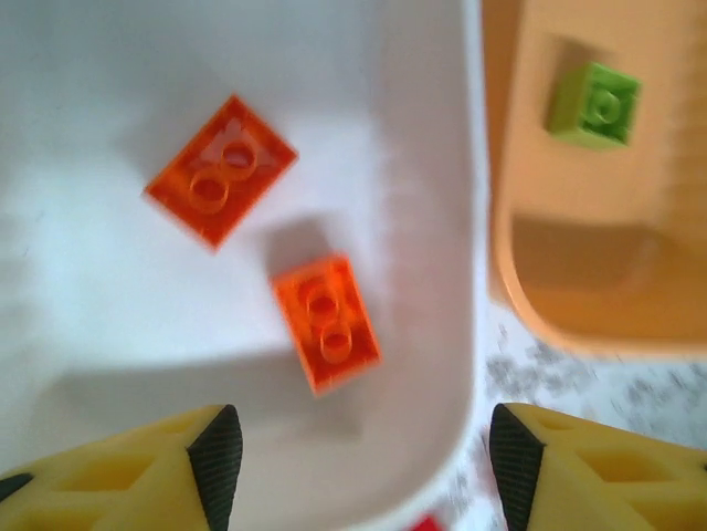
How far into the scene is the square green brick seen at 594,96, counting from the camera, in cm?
19.9 centimeters
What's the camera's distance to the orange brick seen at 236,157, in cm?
15.5 centimeters
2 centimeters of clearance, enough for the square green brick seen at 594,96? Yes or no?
No
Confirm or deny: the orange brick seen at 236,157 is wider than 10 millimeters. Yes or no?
Yes
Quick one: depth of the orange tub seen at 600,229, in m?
0.235 meters
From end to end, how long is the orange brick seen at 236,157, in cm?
4.6 centimeters
